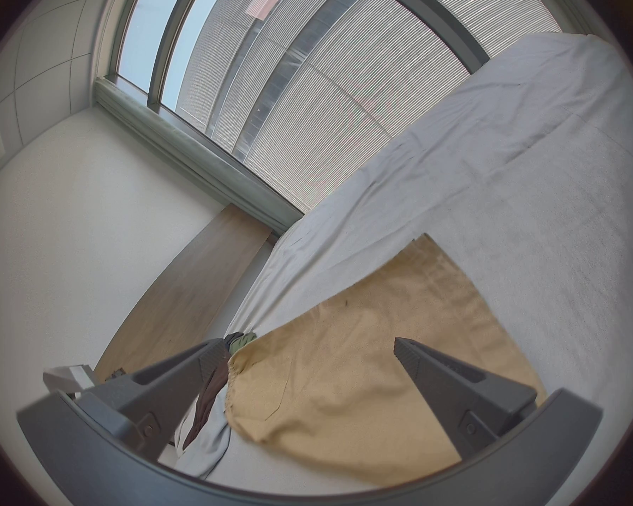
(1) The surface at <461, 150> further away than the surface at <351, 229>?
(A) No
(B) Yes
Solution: (A) No
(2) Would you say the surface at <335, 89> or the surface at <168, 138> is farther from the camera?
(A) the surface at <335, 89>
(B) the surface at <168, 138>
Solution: (B) the surface at <168, 138>
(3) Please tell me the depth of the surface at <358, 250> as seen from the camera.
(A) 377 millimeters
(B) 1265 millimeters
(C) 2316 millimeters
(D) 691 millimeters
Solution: (A) 377 millimeters
